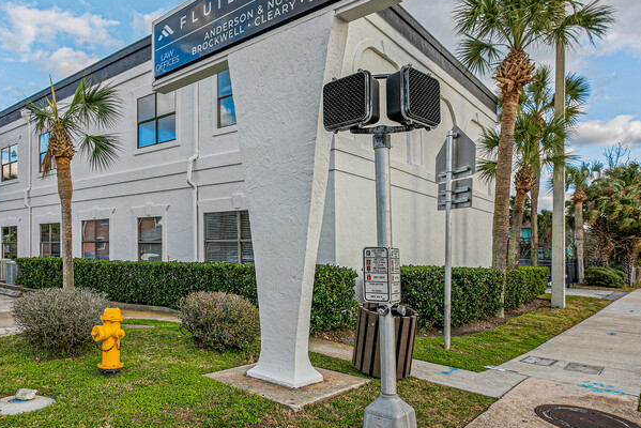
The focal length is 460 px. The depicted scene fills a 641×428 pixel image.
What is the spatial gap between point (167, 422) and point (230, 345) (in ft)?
9.49

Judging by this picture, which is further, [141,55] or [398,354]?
[141,55]

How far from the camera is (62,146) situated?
32.0ft

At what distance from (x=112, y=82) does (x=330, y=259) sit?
1047 centimetres

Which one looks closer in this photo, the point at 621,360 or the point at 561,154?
the point at 621,360

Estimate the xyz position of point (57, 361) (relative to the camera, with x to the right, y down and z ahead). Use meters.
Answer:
(-3.46, 1.94, 5.68)

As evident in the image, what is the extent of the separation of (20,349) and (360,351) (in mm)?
4872

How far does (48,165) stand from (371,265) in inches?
393

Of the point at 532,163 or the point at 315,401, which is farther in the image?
the point at 532,163

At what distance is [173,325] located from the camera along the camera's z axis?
8.73 metres

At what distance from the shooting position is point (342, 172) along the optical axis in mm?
10400

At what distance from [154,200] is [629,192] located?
106 ft

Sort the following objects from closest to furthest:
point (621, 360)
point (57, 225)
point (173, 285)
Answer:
point (621, 360), point (173, 285), point (57, 225)

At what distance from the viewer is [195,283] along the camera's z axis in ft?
34.2

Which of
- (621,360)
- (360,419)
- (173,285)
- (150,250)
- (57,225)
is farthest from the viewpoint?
(57,225)

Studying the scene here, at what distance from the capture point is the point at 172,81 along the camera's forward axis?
6369 mm

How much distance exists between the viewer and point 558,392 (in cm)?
579

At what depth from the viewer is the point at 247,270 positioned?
9.51 metres

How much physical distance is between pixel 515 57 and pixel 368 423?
11.4m

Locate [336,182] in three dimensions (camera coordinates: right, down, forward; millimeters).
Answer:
(315, -686, 10128)

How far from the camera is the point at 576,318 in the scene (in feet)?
43.7

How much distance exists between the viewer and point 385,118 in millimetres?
3925

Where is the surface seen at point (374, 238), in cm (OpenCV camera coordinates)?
(124, 58, 1119)
